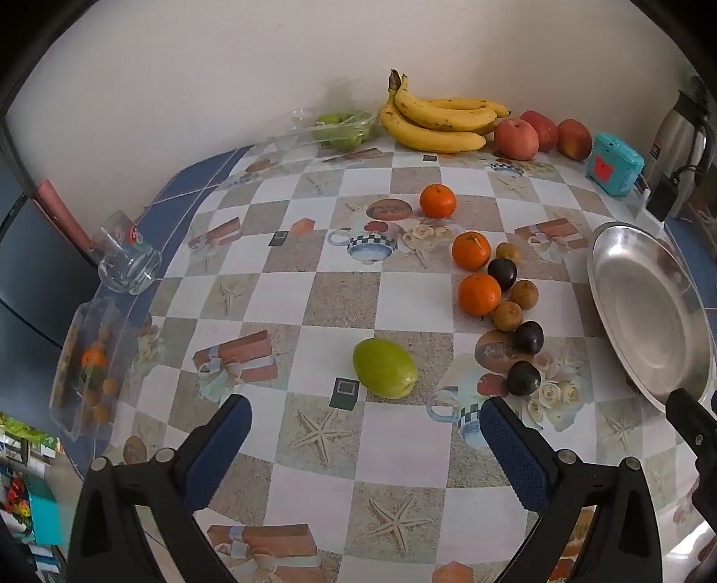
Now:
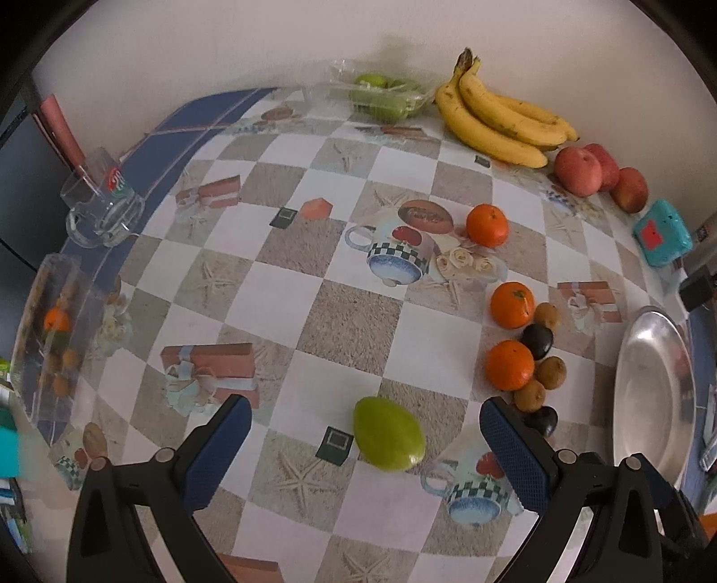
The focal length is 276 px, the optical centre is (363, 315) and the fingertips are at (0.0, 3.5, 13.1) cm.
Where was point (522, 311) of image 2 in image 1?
[477, 249]
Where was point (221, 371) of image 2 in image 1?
[244, 356]
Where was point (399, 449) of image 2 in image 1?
[395, 375]
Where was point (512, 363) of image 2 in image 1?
[478, 289]
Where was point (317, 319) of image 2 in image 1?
[315, 300]
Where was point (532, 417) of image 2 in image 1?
[515, 333]
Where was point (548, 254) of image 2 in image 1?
[501, 210]
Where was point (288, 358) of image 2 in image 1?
[297, 333]
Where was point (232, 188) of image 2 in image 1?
[234, 228]
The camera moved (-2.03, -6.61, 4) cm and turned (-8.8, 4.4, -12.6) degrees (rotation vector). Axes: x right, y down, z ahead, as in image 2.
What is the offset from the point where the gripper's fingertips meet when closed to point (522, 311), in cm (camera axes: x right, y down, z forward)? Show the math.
In image 1: (477, 249)
Lens distortion: large, but it has little effect on this depth
Without the rotation = (477, 249) rotated by (8.8, -4.4, 12.6) degrees = (474, 230)
Parallax in y = 230 − 311 = -81 px
Pixels from centre = 230 − 315 = -85 px
Depth = (focal length × move down − pixels from centre × move ahead) ÷ parallax = (276 × (-6.61) − (-85) × 4) ÷ (-81) = (-1824.36 − (-340)) ÷ (-81) = -1484.36 ÷ (-81) = 18.3 cm
Right of the camera ≈ 12.0 cm
Down from the camera ≈ -0.4 cm
From the fingertips = (right, down, depth) − fingertips = (12.0, -0.4, 18.3) − (0.0, 3.5, 13.1) = (12.0, -3.9, 5.2) cm
Between the fingers? no
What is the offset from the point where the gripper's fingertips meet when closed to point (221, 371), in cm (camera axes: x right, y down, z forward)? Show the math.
In image 1: (244, 356)
Lens distortion: large, but it has little effect on this depth
Without the rotation = (244, 356) rotated by (8.8, -4.4, 12.6) degrees = (217, 284)
Parallax in y = 284 − 371 = -87 px
Pixels from centre = 284 − 315 = -31 px
Depth = (focal length × move down − pixels from centre × move ahead) ÷ parallax = (276 × (-6.61) − (-31) × 4) ÷ (-87) = (-1824.36 − (-124)) ÷ (-87) = -1700.36 ÷ (-87) = 19.5 cm
Right of the camera ≈ -11.2 cm
Down from the camera ≈ 4.4 cm
From the fingertips = (right, down, depth) − fingertips = (-11.2, 4.4, 19.5) − (0.0, 3.5, 13.1) = (-11.2, 0.9, 6.4) cm
Between the fingers? no
